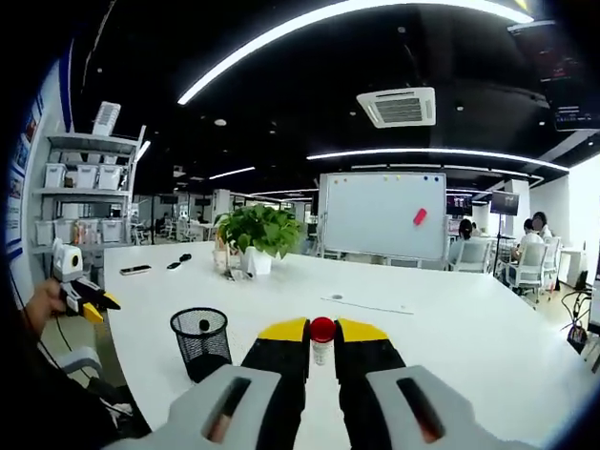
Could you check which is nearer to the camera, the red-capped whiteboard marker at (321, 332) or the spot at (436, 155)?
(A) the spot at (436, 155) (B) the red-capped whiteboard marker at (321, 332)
(B)
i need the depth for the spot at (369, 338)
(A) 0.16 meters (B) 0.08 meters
(B)
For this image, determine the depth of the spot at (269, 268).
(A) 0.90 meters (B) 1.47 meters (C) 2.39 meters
(A)
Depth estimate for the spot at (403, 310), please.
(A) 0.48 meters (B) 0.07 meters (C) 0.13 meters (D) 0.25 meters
(A)
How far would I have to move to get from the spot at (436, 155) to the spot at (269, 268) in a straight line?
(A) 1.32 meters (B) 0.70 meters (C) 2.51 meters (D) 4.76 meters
(D)
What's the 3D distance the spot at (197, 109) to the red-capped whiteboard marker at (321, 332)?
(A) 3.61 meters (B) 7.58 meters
(A)
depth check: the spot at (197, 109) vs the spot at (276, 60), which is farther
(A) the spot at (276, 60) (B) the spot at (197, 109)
(B)
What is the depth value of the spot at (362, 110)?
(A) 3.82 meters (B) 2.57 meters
(B)
